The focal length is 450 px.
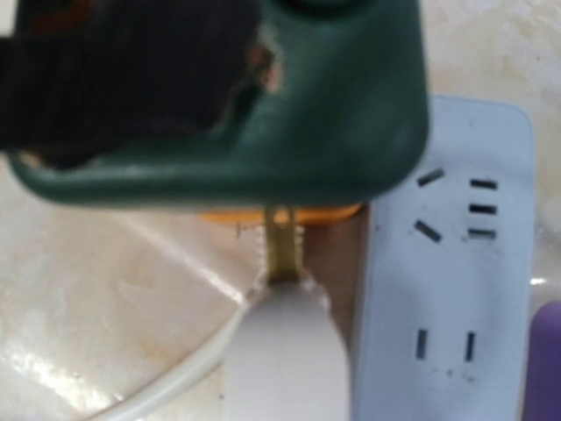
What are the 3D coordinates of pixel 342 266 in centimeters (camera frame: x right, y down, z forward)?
(2.0, 1.7, 13.5)

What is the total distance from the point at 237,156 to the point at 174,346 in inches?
4.13

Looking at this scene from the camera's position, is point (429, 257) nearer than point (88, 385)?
Yes

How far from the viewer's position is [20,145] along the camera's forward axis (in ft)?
0.106

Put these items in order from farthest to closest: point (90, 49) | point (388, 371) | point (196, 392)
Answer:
point (196, 392) > point (388, 371) > point (90, 49)

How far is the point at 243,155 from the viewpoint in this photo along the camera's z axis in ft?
0.160

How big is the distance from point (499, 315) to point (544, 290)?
0.132 ft

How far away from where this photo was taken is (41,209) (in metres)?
0.144

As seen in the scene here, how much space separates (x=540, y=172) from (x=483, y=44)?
47 millimetres

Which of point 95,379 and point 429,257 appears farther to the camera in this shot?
point 95,379

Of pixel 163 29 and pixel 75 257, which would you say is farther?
pixel 75 257

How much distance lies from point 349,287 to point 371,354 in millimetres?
31

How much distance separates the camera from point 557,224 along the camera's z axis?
0.433 ft

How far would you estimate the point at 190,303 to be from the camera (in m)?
0.138

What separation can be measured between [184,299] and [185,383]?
2.7cm

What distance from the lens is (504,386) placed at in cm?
10.2

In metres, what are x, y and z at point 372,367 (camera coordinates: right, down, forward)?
(0.024, 0.038, 0.106)

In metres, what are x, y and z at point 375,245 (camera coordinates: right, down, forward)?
(0.024, 0.008, 0.108)

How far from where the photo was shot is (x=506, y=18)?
139mm

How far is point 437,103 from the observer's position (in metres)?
0.111

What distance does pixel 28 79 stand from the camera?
0.030 m

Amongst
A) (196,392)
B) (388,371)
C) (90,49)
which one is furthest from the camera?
(196,392)
